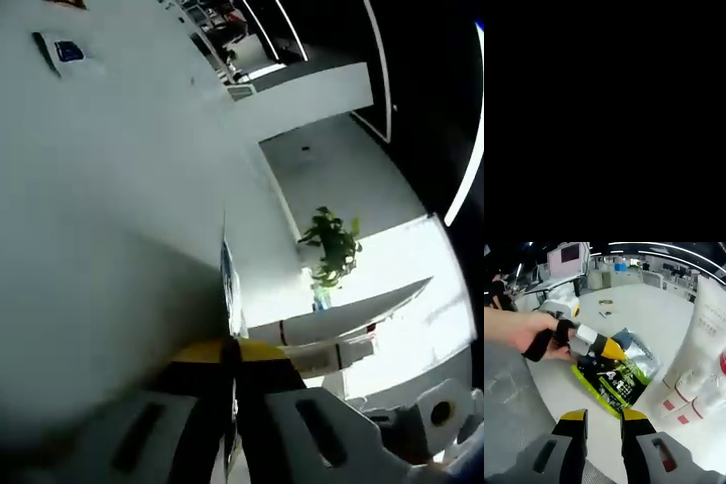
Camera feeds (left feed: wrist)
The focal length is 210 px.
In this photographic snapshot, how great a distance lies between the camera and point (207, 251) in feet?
0.564

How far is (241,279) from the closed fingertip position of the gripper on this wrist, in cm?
10.2

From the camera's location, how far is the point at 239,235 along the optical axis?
0.856ft

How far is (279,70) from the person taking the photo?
2245 millimetres

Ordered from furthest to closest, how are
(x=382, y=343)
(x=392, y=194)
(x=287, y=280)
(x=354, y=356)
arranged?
1. (x=392, y=194)
2. (x=382, y=343)
3. (x=287, y=280)
4. (x=354, y=356)

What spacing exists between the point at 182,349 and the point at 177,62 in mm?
425

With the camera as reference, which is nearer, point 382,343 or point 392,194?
point 382,343

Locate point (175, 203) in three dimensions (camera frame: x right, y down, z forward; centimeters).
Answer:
(-4.8, -2.9, 15.0)

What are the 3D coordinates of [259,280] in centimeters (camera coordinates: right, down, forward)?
(2.4, 5.1, 28.1)

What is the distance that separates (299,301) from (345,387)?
81.98 inches

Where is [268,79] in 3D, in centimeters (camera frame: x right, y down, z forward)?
(41.3, -217.5, 224.2)

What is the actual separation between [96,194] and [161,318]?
72mm

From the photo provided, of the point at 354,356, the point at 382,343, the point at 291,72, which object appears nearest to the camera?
the point at 354,356

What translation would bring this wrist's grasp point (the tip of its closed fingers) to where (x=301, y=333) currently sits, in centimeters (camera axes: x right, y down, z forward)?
(7.0, 3.5, 5.9)

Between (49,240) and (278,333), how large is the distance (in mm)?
193

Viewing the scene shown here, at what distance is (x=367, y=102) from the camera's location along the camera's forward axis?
2.227 metres

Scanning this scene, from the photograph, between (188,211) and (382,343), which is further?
(382,343)

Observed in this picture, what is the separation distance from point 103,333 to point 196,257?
0.306 feet

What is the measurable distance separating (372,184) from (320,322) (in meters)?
3.090

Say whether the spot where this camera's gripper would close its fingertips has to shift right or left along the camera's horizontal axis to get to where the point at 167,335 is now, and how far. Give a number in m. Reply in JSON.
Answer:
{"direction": "left", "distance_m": 0.025}

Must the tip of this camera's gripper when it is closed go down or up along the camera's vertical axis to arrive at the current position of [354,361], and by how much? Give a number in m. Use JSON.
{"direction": "down", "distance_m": 0.060}

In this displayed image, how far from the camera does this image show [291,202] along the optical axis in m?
2.955

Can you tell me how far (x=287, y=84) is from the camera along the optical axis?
2.091 metres

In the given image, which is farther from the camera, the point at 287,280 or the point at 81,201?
the point at 287,280

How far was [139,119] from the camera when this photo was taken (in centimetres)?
13.2

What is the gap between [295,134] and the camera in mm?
3390

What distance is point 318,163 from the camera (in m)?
3.017
